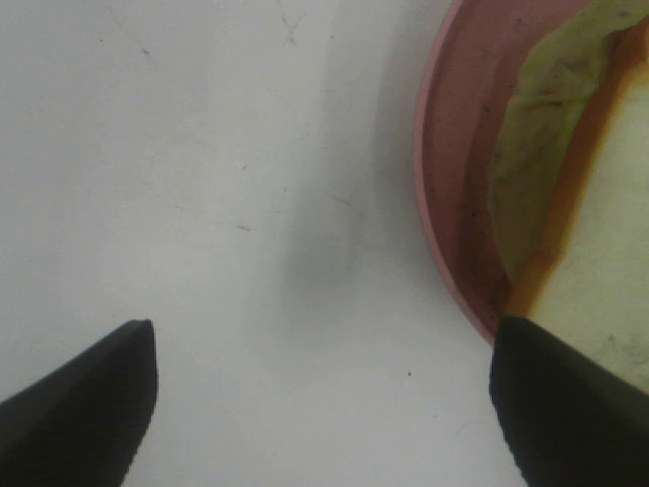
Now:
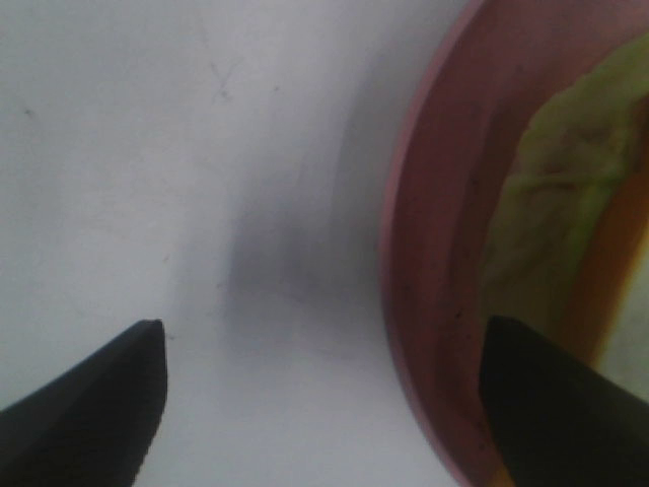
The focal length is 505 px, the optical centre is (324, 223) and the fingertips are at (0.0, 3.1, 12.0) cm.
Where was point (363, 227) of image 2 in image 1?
[399, 146]
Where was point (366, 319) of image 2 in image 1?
[402, 219]
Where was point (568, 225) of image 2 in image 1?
[557, 133]
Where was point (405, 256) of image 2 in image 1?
[432, 164]
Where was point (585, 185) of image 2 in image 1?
[570, 102]
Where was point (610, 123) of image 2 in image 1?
[588, 55]
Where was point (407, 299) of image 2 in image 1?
[435, 199]
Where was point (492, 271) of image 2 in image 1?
[501, 169]
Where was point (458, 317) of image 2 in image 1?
[474, 216]
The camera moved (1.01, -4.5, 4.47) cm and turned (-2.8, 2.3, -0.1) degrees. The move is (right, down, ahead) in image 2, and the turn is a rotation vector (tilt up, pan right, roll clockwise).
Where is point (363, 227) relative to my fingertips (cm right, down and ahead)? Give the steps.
Same point in image 1: (399, 146)
Lens distortion: small
With the camera's turn undone = (399, 146) rotated by (2.8, -2.3, 0.1) degrees = (379, 121)
Shift in y = 121 - 227 = -106 px
Pixels from centre = 121 - 223 = -102 px
Depth = (focal length * move down - pixels from centre * move ahead) / shift = (505 * (-4.5) - (-102) * 4.47) / (-106) = (-2272.5 - (-455.94)) / (-106) = -1816.56 / (-106) = 17.1 cm
Right of the camera = (x - centre x) * depth / focal length = (363 - 324) * 17.1 / 505 = 1.3 cm
Down from the camera = (y - centre y) * depth / focal length = (227 - 223) * 17.1 / 505 = 0.1 cm
Offset = (right, down, depth) - fingertips = (1.3, 0.1, 17.1) - (0.0, 3.1, 12.0) = (1.3, -3.0, 5.1) cm
Would closing now pinch that exact spot? no
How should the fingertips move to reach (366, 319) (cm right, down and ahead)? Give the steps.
Same point in image 1: (402, 219)
Lens distortion: small
With the camera's turn undone = (402, 219) rotated by (2.8, -2.3, 0.1) degrees = (381, 194)
Shift in y = 194 - 319 = -125 px
Pixels from centre = 194 - 223 = -29 px
Depth = (focal length * move down - pixels from centre * move ahead) / shift = (505 * (-4.5) - (-29) * 4.47) / (-125) = (-2272.5 - (-129.63)) / (-125) = -2142.87 / (-125) = 17.1 cm
Right of the camera = (x - centre x) * depth / focal length = (366 - 324) * 17.1 / 505 = 1.4 cm
Down from the camera = (y - centre y) * depth / focal length = (319 - 223) * 17.1 / 505 = 3.3 cm
Offset = (right, down, depth) - fingertips = (1.4, 3.3, 17.1) - (0.0, 3.1, 12.0) = (1.4, 0.2, 5.1) cm
Would closing now pinch that exact spot? no
